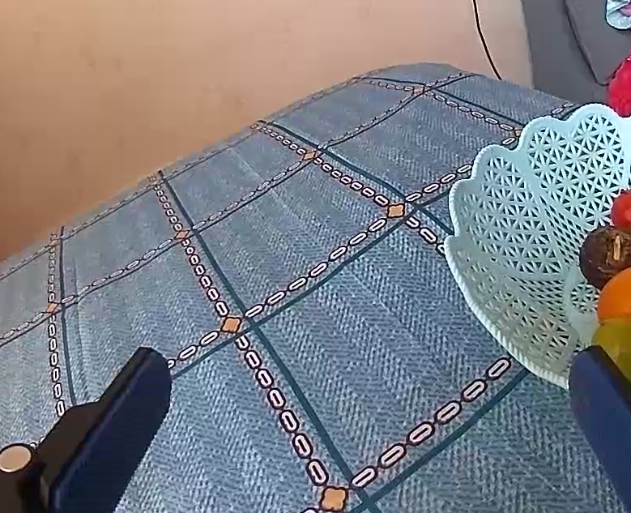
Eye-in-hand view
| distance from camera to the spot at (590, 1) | 112.7 centimeters. |
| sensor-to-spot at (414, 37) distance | 125.8 centimeters. |
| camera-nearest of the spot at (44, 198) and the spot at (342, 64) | The spot at (44, 198). |
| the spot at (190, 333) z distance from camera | 30.2 centimeters. |
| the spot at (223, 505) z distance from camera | 20.9 centimeters. |
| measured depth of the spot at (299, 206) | 36.9 centimeters. |
